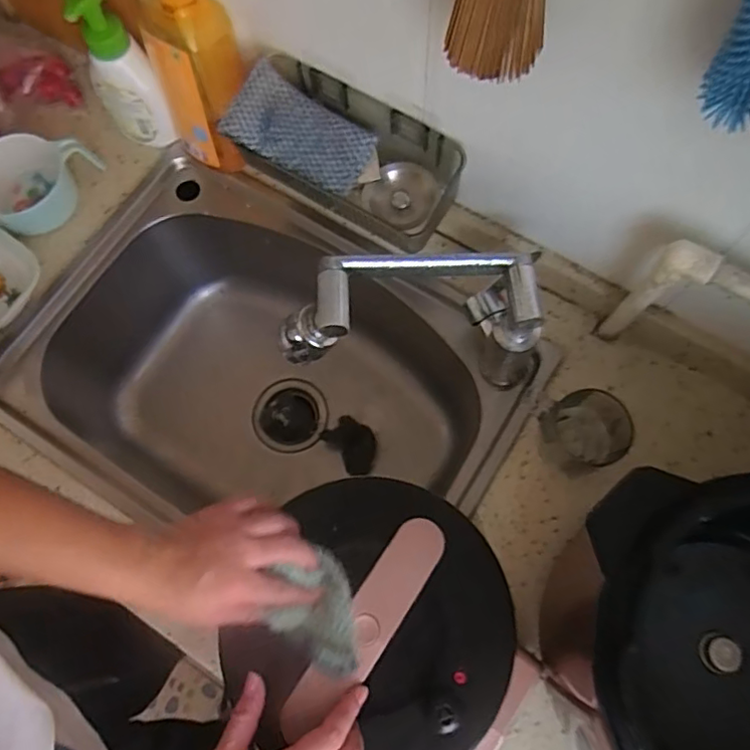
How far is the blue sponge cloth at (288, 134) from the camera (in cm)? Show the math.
Endpoints: (235, 96), (359, 183)
Physical size ≈ 16.0 cm
Apparent size = √((359 − 235)² + (183 − 96)²) = 151 px
Focal length ≈ 590 px
Distance from the camera = focal length × physical size ÷ apparent size = 590 × 16.0 ÷ 151 = 62.5 cm
